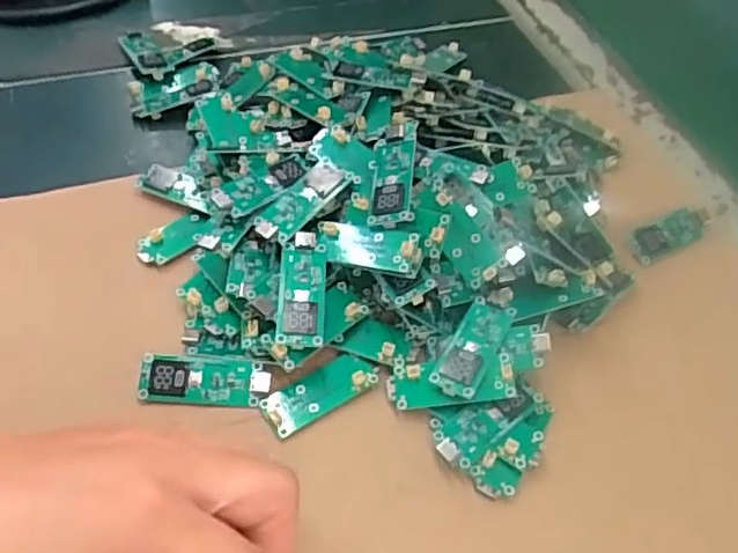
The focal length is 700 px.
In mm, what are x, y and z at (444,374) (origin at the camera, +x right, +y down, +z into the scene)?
(31, 40, 285)

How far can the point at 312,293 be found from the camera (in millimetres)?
293

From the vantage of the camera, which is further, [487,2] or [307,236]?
[487,2]

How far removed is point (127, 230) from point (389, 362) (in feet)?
0.511

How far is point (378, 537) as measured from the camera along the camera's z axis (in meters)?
0.258

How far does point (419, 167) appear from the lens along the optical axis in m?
0.323

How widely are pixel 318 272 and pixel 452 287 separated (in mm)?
58

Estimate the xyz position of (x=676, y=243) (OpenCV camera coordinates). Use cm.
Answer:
(15.9, -1.7, 36.3)

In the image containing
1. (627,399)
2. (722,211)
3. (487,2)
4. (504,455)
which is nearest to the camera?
(504,455)

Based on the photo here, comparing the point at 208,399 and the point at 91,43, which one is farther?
the point at 91,43

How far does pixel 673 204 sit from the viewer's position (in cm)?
38.0

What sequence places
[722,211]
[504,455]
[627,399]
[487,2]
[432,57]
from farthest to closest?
[487,2]
[432,57]
[722,211]
[627,399]
[504,455]

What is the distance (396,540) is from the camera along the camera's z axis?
0.258 metres

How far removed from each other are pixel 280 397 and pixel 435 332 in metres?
0.072

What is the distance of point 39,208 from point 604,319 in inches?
10.95

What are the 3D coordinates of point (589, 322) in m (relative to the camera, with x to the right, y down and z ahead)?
(0.102, 0.021, 0.325)

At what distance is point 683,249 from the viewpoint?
363 millimetres

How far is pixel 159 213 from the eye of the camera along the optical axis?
355 millimetres

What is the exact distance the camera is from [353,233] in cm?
30.5

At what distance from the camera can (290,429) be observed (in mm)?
282

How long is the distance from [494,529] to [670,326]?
13.8 centimetres

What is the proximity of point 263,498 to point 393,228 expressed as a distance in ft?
0.427

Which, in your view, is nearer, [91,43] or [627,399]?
[627,399]
